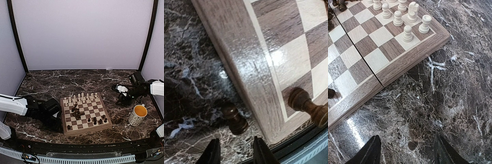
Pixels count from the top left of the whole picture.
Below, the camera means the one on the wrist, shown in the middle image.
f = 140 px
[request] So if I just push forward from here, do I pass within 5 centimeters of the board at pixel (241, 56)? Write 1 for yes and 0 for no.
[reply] 0
